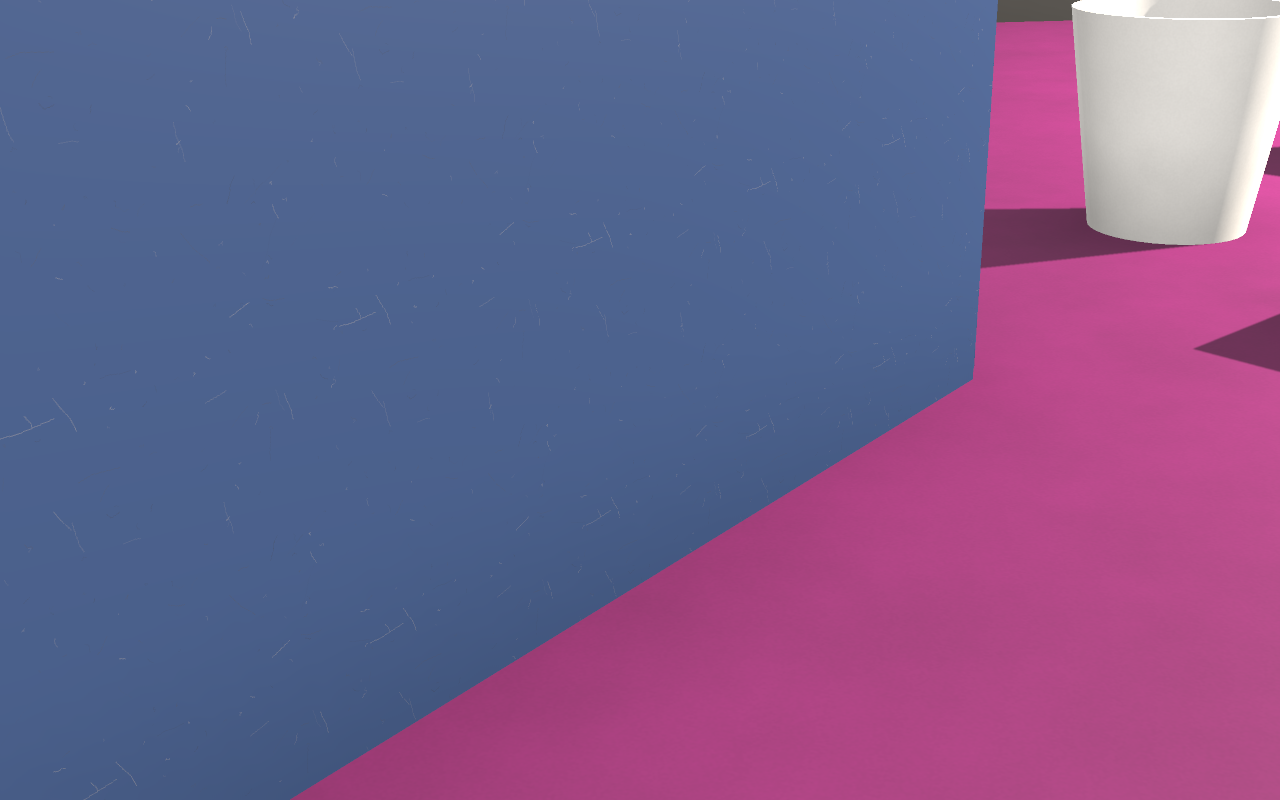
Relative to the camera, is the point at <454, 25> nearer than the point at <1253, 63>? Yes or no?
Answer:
Yes
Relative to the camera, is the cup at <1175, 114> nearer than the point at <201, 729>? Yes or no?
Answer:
No
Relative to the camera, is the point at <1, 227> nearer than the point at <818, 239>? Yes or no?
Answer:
Yes
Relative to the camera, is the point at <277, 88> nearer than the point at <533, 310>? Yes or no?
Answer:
Yes
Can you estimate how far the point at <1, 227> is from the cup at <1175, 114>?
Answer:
The distance is about 41.0 centimeters.
